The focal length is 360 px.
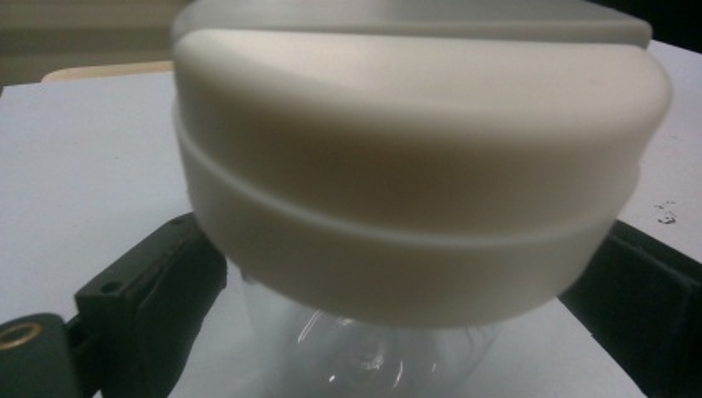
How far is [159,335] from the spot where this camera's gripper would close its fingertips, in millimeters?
68

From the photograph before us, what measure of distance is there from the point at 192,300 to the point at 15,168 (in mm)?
216

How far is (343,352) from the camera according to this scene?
0.437 feet

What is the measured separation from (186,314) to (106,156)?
0.201 meters

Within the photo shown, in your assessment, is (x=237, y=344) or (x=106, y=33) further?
(x=106, y=33)

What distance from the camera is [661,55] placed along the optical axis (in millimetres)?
478

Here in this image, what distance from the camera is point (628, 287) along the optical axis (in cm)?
7.0

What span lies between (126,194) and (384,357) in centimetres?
16.4

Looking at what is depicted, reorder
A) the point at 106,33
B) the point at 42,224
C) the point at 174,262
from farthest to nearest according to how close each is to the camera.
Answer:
the point at 106,33
the point at 42,224
the point at 174,262

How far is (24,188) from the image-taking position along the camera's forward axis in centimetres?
19.7

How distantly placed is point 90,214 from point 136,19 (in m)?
1.246

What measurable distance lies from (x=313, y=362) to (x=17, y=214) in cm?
17.2

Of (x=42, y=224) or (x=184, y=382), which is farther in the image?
(x=42, y=224)

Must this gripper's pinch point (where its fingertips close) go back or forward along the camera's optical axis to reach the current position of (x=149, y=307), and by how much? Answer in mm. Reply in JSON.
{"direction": "back", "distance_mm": 53}

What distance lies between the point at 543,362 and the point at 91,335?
15.0 cm

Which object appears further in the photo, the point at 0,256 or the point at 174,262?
the point at 0,256

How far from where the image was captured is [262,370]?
13.1 centimetres

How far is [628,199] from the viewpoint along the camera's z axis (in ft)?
0.713

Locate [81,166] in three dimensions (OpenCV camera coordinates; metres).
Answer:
(-0.163, -0.020, 0.215)

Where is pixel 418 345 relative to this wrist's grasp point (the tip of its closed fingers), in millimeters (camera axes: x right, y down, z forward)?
(16, 49, 26)

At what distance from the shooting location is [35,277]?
154mm

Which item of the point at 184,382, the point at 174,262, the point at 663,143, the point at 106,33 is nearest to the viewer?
the point at 174,262

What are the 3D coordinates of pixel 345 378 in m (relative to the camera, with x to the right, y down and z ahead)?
(-0.002, 0.063, 0.125)

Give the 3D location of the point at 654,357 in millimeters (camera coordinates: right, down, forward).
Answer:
(55, 29, 65)

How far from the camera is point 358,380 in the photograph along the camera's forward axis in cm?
12.5

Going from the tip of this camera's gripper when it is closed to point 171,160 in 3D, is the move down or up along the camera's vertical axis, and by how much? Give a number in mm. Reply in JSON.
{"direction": "up", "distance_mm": 32}

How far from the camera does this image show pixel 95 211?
0.613ft
